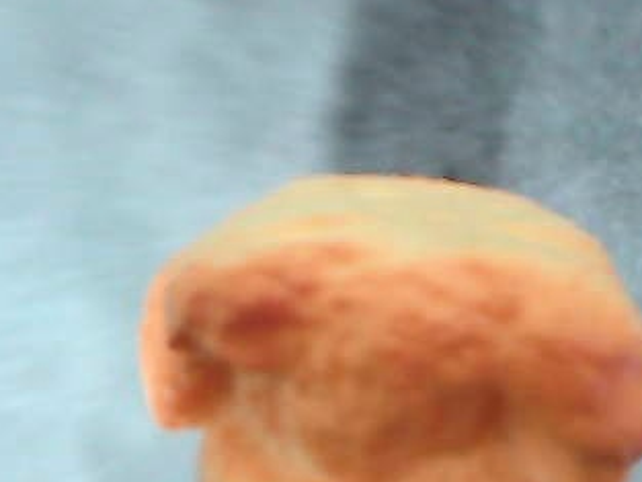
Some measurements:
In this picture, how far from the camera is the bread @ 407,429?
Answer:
8 cm from the camera.
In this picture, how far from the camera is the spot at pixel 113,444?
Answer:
16 cm from the camera.
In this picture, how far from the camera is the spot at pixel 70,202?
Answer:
15 cm from the camera.
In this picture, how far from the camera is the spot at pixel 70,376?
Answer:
16 cm from the camera.
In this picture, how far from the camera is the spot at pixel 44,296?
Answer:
16 cm from the camera.
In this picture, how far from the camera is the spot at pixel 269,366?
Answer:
8 cm from the camera.
